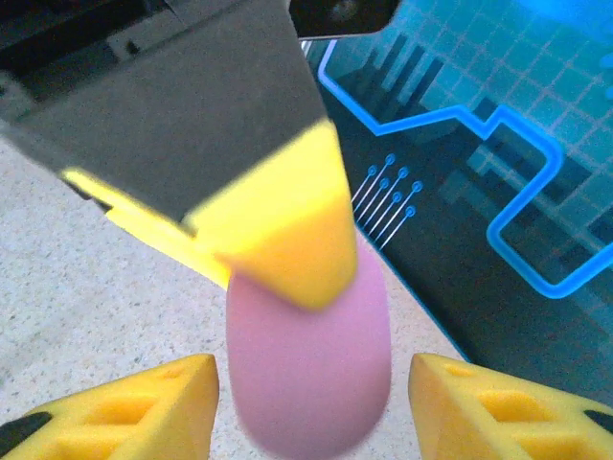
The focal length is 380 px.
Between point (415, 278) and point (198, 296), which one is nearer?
point (198, 296)

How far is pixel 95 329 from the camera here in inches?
14.18

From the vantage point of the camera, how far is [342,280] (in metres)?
0.085

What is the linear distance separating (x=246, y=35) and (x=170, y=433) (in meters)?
0.073

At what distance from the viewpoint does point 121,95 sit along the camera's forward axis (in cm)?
6.4

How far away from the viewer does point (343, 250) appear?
81 millimetres

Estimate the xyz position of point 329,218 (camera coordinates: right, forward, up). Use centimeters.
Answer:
(0.4, 7.5, 0.3)

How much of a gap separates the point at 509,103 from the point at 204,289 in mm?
470

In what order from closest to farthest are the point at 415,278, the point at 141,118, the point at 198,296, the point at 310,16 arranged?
the point at 141,118, the point at 310,16, the point at 198,296, the point at 415,278

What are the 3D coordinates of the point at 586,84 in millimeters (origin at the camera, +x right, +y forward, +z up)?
(331, 440, 177)

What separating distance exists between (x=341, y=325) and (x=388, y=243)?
60.7cm

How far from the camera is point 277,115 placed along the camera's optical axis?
0.227 feet

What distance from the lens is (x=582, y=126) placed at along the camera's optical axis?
1.463 ft

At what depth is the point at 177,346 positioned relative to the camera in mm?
384

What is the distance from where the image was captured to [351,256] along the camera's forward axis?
0.083 metres

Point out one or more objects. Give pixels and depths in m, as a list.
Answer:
- pink charging case [306,383]: 0.087 m

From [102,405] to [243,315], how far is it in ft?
0.103

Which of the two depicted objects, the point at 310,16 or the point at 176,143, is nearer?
the point at 176,143
